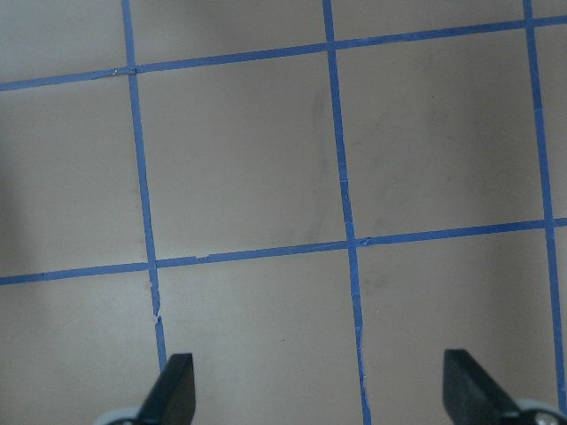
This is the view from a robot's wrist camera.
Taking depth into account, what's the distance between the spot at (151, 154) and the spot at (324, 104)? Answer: 217 mm
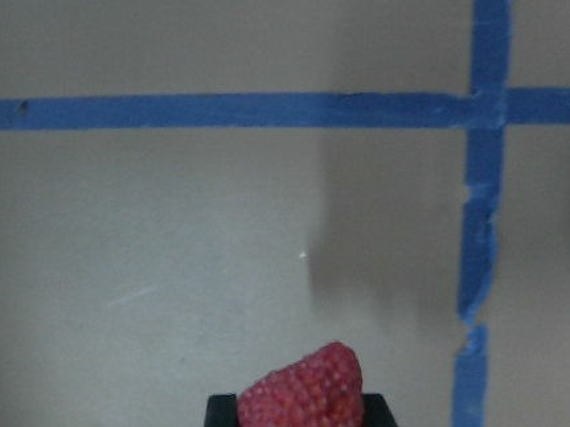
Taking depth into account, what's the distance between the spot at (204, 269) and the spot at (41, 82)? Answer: 76 mm
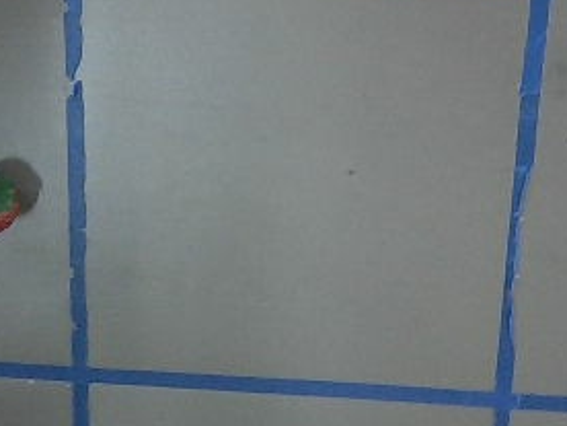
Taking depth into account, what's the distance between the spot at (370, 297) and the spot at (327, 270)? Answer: 28 mm
